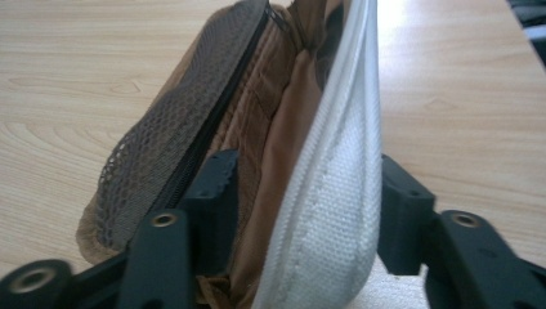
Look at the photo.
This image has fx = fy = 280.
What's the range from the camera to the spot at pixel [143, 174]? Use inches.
Its depth is about 4.0 in.
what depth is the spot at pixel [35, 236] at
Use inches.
Its depth is about 6.9 in.
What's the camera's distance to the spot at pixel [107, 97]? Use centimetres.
25.1 cm.
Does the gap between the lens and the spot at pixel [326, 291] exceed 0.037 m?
yes
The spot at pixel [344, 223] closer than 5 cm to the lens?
no
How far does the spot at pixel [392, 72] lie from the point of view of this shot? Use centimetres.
Somewhere near 22.7 cm.
